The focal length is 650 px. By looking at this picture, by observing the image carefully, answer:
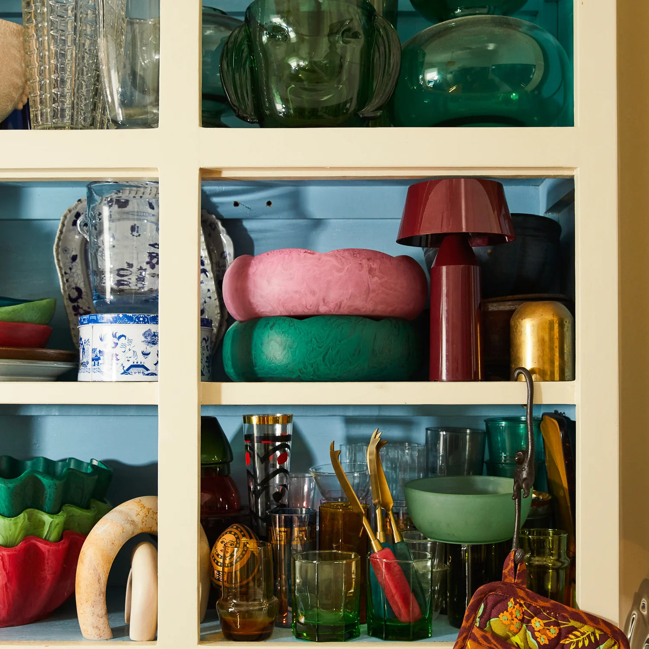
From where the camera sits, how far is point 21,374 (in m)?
0.83

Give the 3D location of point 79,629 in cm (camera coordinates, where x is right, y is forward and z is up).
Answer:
(-31, 82, -39)

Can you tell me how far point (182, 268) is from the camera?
0.76 metres

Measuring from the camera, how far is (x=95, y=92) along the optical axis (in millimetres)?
854

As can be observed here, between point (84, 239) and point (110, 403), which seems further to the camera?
point (84, 239)

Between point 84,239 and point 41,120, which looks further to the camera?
point 84,239

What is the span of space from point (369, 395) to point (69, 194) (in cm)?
65

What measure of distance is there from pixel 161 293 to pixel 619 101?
2.48 feet

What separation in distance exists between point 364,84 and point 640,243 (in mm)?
501

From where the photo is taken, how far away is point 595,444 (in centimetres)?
75

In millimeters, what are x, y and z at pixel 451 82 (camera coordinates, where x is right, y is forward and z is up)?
(158, 799, 300)

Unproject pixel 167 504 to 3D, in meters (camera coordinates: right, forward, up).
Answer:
(-0.18, 0.75, -0.21)

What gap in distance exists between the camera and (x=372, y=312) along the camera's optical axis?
32.7 inches

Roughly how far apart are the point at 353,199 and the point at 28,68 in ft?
1.68

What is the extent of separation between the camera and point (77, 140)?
778 mm

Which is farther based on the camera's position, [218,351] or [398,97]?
[218,351]

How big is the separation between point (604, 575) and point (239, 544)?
1.41ft

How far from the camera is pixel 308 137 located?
0.77 metres

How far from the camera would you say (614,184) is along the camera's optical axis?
76 cm

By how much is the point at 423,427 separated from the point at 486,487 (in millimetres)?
195

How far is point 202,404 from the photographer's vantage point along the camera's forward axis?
30.4 inches
